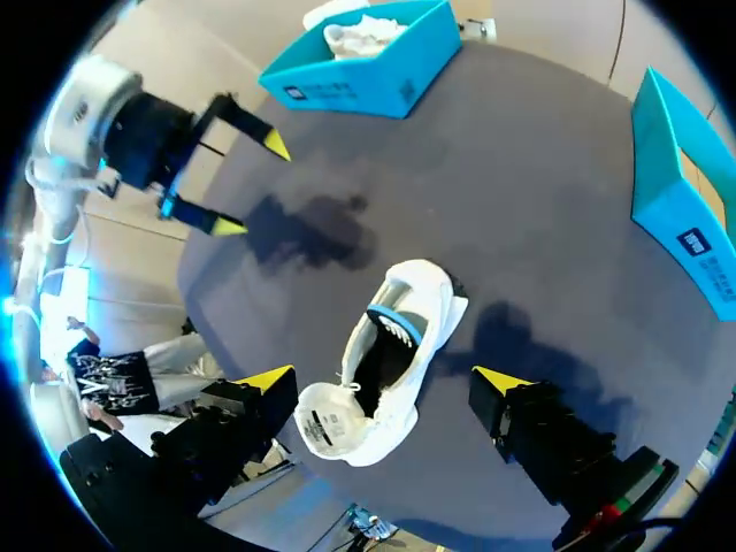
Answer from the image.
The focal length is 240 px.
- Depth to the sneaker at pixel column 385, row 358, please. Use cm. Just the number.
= 26.2
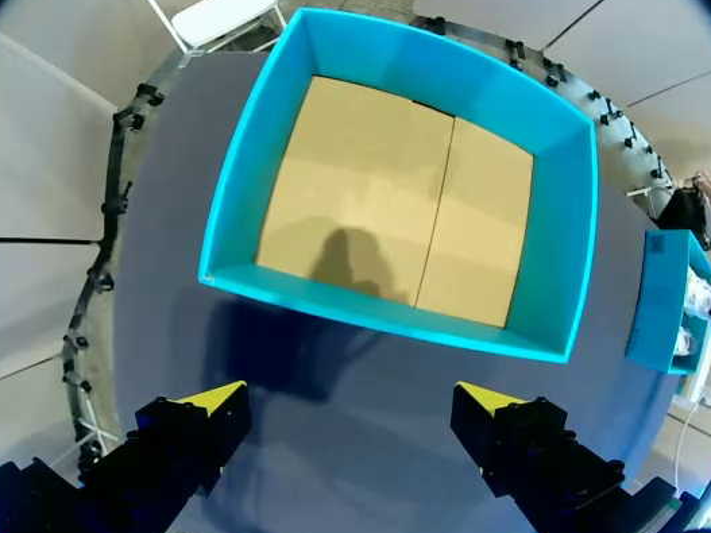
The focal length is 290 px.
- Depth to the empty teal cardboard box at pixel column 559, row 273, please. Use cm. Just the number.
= 27.9
